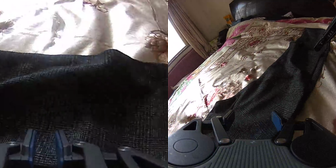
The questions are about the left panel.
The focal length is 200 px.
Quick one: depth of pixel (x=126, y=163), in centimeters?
About 7.6 centimeters.
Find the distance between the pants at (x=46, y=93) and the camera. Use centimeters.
Roughly 20.6 centimeters from the viewpoint.
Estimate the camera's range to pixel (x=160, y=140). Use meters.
Approximately 0.195 meters.
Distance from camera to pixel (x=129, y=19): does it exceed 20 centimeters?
Yes.
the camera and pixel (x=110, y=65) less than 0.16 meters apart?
No.
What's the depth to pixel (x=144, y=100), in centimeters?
22.8 centimeters or so.
